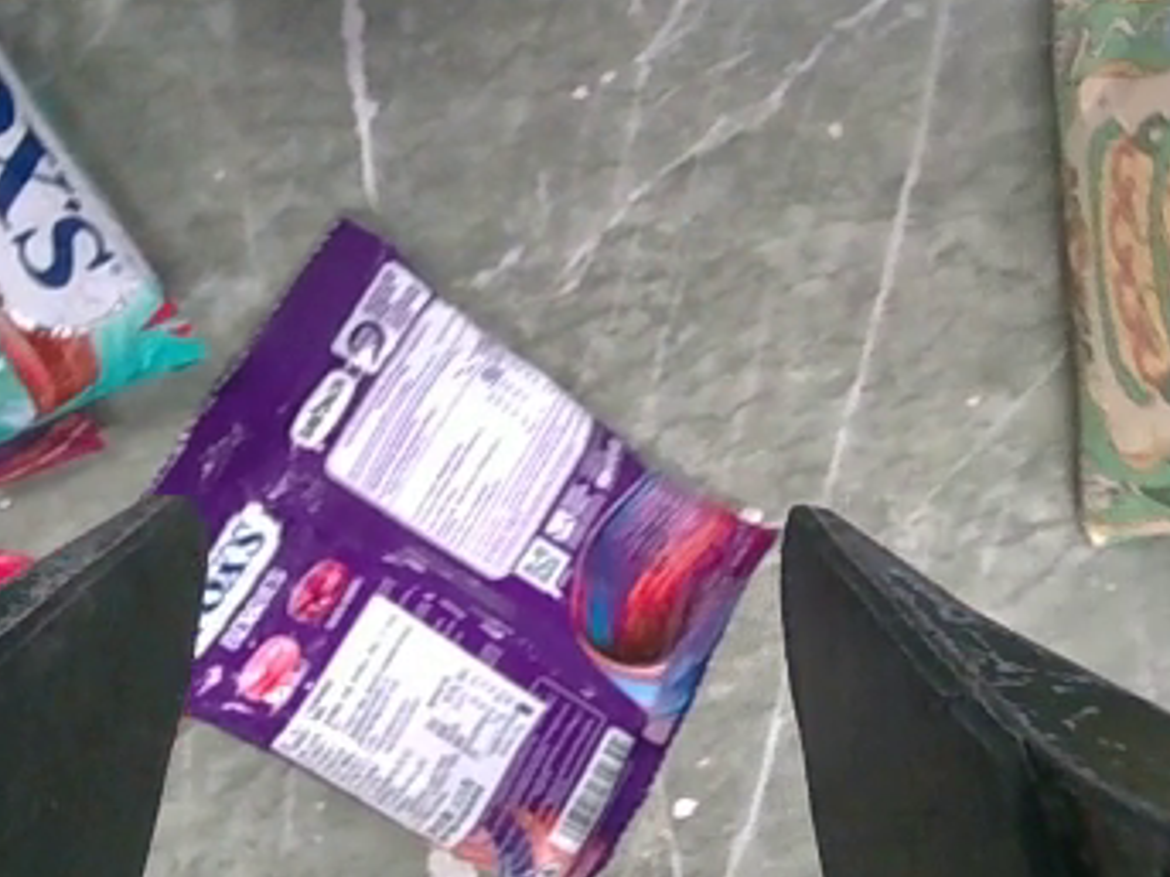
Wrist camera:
Can you estimate how wide the purple packet at x=462, y=615 actually is?
=> About 16.3 cm across.
camera to the purple packet at x=462, y=615 distance pls
=> The purple packet at x=462, y=615 sits about 37.1 cm away.
